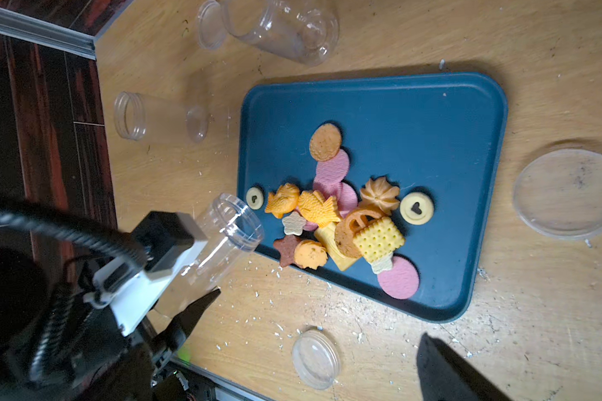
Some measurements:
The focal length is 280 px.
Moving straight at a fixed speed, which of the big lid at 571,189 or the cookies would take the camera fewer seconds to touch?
the big lid

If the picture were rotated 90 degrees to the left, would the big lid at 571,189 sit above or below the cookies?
above

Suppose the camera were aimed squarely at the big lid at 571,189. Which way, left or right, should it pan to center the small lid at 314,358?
left

